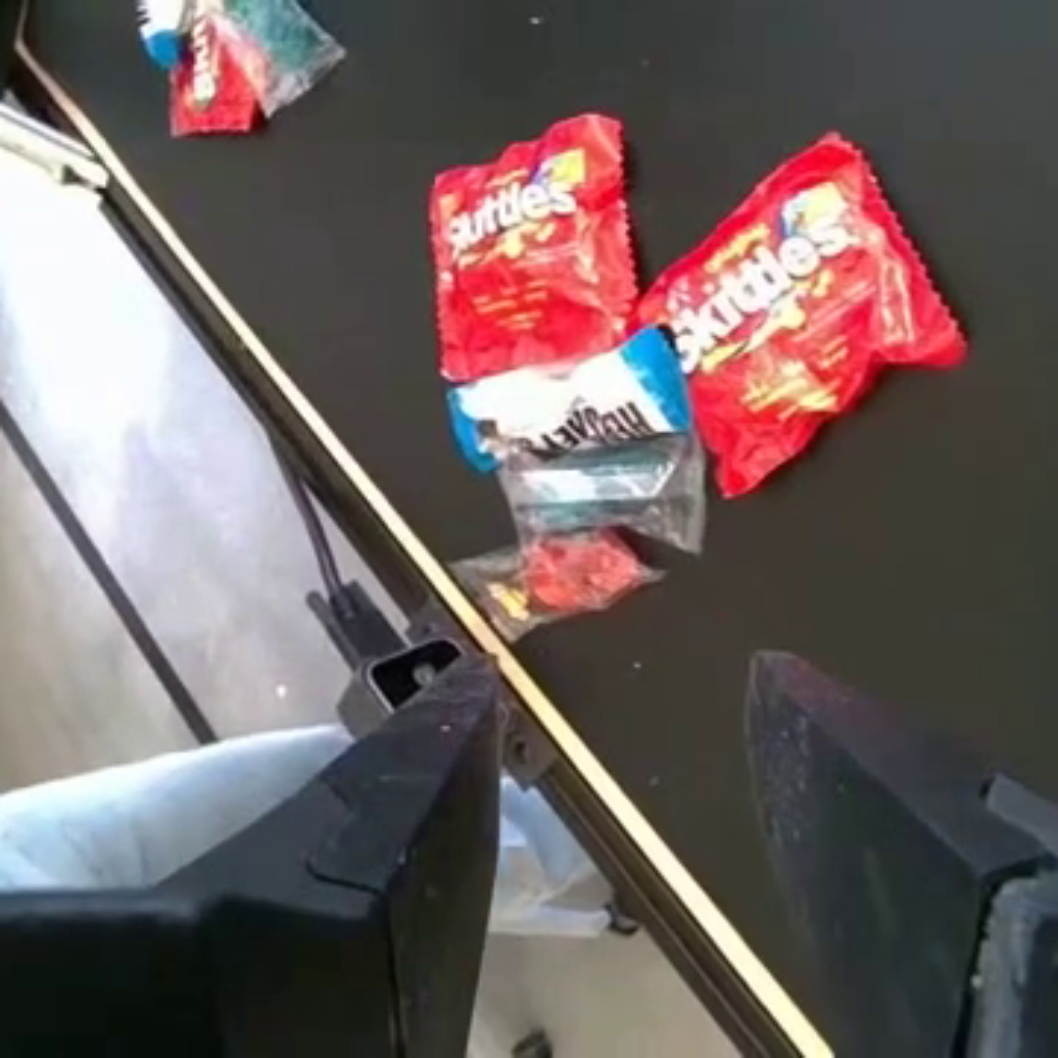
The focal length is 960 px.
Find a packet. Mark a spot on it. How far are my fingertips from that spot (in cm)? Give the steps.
Where the fingertips would meet: pixel (641, 695), depth ~ 10.9 cm
Packet: pixel (800, 304), depth ~ 25.6 cm
Forward = object depth - fingertip depth = 25.6 - 10.9 = 14.7 cm
Right of the fingertips ~ 5.7 cm
Down from the fingertips ~ -8.0 cm
Straight-line distance = sqrt(forward**2 + right**2 + down**2) = sqrt(14.7**2 + 5.7**2 + (-8.0)**2) = 17.7 cm
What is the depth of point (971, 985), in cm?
6.1
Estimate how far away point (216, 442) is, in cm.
186.7
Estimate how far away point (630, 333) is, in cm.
29.4
